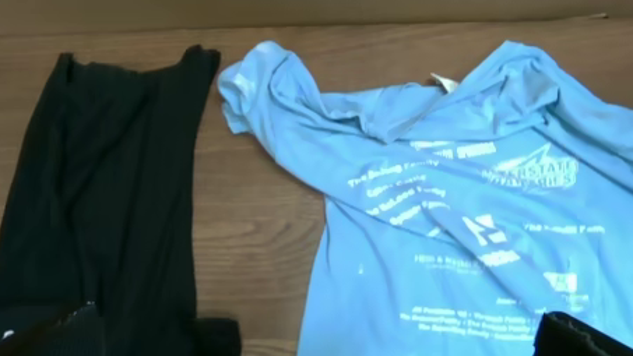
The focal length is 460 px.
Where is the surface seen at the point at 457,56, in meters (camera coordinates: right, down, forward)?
(0.177, -0.152, 0.562)

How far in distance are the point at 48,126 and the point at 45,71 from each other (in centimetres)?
8.7

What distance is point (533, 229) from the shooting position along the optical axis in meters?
0.49

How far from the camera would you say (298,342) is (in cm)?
47.0

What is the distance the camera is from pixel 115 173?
0.52m

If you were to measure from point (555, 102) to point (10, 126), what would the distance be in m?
0.65

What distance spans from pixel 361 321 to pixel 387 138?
0.674 feet

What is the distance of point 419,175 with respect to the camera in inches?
20.39

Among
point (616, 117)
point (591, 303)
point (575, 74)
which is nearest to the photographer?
point (591, 303)

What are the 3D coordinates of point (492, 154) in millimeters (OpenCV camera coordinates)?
(204, -28, 523)

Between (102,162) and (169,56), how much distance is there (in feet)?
0.52

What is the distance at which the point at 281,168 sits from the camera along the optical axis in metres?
0.53

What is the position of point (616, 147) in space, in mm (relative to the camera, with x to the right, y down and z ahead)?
(339, -35, 503)

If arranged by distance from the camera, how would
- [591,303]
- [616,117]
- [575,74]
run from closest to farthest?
[591,303] < [616,117] < [575,74]

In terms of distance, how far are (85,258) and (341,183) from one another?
11.31 inches

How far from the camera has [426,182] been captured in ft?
1.69

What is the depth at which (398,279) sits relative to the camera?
0.48 m

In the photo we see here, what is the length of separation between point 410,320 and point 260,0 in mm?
398

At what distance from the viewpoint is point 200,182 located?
1.718ft

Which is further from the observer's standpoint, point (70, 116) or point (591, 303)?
point (70, 116)

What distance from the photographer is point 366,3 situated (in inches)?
21.38
